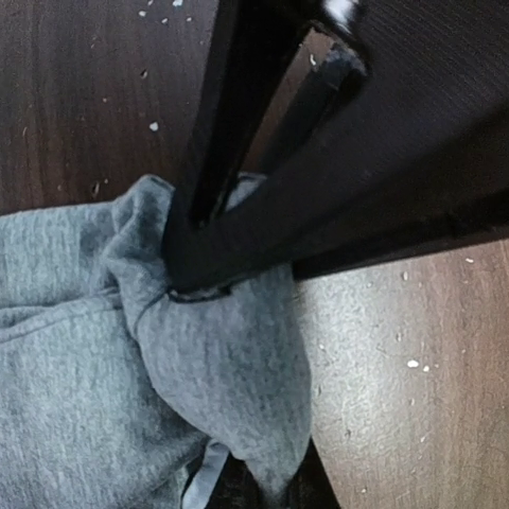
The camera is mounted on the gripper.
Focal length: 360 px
> Sideways adjustment for the cloth @ (77, 387)? In centimetres, please.
left 4.8cm
> wrist view, fingers at the cloth @ (77, 387), up or down?
up
